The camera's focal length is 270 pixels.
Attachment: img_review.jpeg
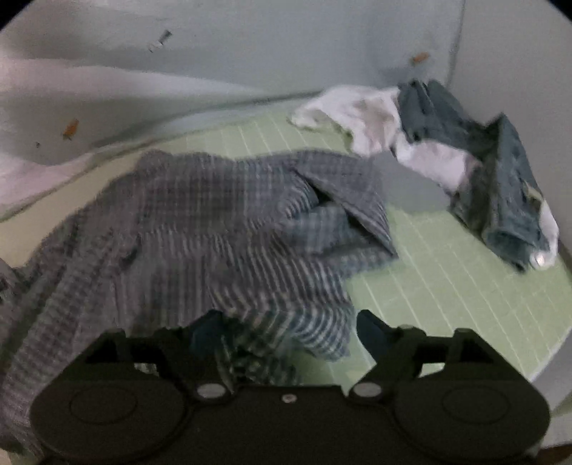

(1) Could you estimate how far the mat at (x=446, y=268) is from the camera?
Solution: 31.4cm
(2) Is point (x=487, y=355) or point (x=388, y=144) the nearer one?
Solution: Point (x=487, y=355)
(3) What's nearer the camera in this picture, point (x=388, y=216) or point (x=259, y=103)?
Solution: Point (x=388, y=216)
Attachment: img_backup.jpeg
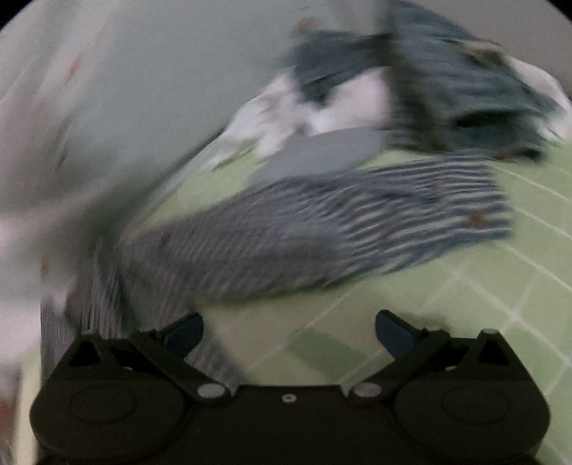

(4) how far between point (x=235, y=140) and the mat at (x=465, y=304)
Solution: 44.1cm
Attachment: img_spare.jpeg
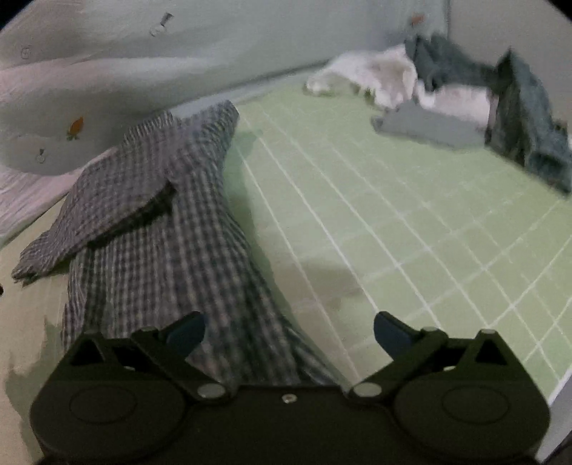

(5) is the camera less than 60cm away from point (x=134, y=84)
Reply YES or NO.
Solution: YES
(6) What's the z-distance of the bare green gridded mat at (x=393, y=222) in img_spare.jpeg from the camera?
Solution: 24.5cm
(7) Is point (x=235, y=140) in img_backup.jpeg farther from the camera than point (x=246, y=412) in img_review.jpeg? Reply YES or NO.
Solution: YES
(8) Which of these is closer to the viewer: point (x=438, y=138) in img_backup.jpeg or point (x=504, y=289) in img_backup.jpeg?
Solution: Point (x=504, y=289) in img_backup.jpeg
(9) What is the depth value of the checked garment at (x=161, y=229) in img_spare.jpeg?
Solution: 24.3cm
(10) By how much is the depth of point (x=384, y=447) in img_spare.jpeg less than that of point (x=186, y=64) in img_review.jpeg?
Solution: 33.9cm
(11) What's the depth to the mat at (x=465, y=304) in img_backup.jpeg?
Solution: 12.3cm
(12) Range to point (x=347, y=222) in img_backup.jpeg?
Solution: 20.4cm
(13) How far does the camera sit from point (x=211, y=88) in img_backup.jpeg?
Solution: 45.4cm
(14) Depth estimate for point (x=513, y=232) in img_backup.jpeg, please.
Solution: 12.9cm
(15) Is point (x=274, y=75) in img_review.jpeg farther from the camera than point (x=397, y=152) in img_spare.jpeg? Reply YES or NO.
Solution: YES
